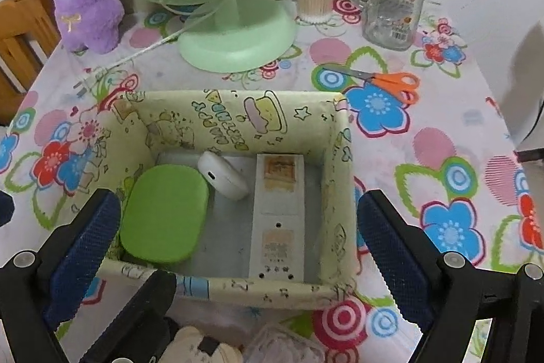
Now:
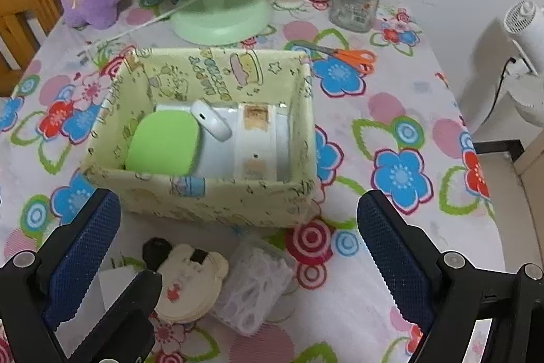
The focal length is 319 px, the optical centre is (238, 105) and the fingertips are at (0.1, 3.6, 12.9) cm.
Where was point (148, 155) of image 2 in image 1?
[147, 222]
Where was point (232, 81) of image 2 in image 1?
[248, 129]
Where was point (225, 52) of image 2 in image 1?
[237, 95]
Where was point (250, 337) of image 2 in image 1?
out of view
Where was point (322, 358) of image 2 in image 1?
out of view
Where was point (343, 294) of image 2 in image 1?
out of view
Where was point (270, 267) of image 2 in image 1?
[292, 357]
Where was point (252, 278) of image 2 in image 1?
out of view
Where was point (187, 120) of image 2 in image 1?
[193, 178]
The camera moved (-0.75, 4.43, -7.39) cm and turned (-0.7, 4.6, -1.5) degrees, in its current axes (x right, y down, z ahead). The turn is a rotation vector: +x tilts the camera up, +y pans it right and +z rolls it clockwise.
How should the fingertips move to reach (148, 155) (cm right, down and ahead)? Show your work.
In image 1: (147, 222)
Lens distortion: too large to triangulate
Estimated depth ≈ 31.7 cm
Right of the camera ≈ -9.3 cm
Down from the camera ≈ 5.1 cm
From the fingertips = (right, down, depth) - fingertips = (-9.3, 5.1, 31.7) - (0.1, 3.6, 12.9) = (-9.4, 1.5, 18.8) cm
If I closed now, would that point be between the fingertips? no
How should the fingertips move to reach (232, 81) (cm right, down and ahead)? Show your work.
In image 1: (248, 129)
Lens distortion: small
Without the rotation = (248, 129) rotated by (0.7, -4.6, 1.5) degrees = (222, 125)
Parallax in y = 125 - 81 = 44 px
Pixels from centre = 125 - 105 = 20 px
Depth = (focal length * move down - pixels from centre * move ahead) / parallax = (319 * 4.43 - 20 * (-7.39)) / 44 = (1413.17 - (-147.8)) / 44 = 1560.97 / 44 = 35.5 cm
Right of the camera = (x - centre x) * depth / focal length = (232 - 238) * 35.5 / 319 = -0.7 cm
Down from the camera = (y - centre y) * depth / focal length = (81 - 105) * 35.5 / 319 = -2.7 cm
From the fingertips = (right, down, depth) - fingertips = (-0.7, -2.7, 35.5) - (0.1, 3.6, 12.9) = (-0.8, -6.3, 22.6) cm
If I closed now, would that point be between the fingertips? no
